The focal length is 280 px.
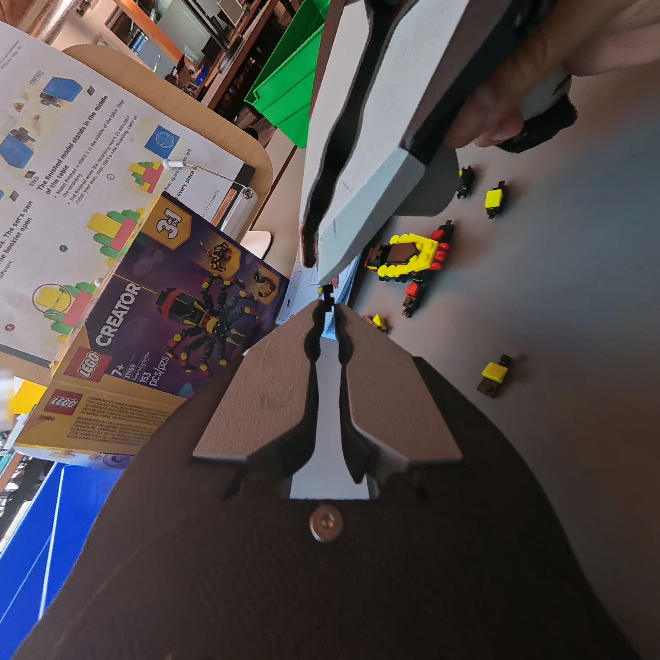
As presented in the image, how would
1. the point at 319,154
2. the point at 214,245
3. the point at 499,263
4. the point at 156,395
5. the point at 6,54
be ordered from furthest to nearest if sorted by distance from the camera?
the point at 6,54 > the point at 214,245 > the point at 156,395 > the point at 499,263 > the point at 319,154

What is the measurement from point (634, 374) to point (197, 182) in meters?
0.38

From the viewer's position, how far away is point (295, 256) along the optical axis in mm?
329

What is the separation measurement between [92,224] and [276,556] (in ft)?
1.18

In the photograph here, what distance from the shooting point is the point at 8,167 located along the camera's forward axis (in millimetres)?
263

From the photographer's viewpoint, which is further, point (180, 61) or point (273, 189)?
point (180, 61)

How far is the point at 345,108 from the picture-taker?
0.11 m

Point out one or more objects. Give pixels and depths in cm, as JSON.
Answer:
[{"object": "stand", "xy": [89, 143], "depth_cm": 28.2}, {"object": "green bin", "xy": [285, 82], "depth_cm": 34.9}, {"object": "grey table", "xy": [571, 321], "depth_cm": 13.0}]

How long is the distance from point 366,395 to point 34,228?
0.37 m

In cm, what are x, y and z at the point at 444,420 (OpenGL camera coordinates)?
(3.0, -2.4, -7.3)

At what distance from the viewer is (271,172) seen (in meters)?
0.34

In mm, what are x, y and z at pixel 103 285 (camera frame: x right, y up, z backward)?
(-167, 33, -205)

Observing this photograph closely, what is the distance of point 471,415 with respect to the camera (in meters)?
0.07

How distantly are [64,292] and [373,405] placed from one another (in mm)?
339

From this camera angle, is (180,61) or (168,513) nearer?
(168,513)

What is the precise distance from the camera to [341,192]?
10.6 cm

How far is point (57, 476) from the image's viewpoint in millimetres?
241

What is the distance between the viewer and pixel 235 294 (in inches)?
10.38
